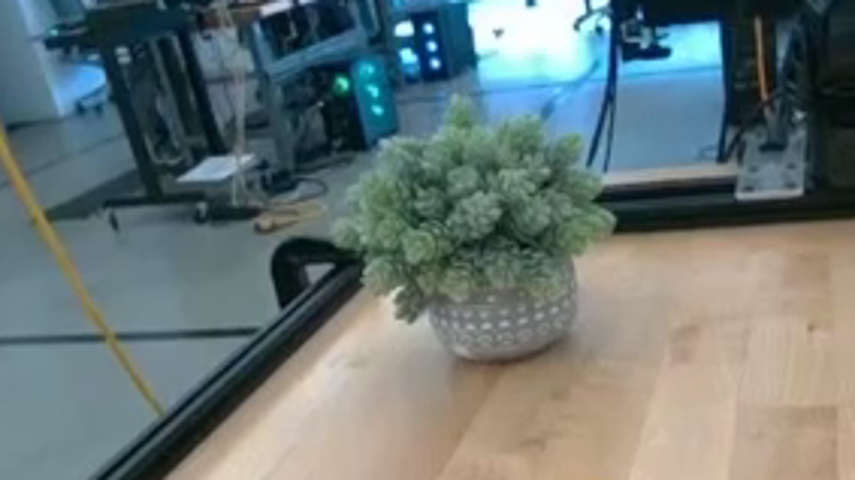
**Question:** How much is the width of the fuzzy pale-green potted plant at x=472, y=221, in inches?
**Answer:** It's about 5.0 inches across.

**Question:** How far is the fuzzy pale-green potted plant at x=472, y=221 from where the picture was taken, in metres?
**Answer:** The camera is 0.518 metres from the fuzzy pale-green potted plant at x=472, y=221.

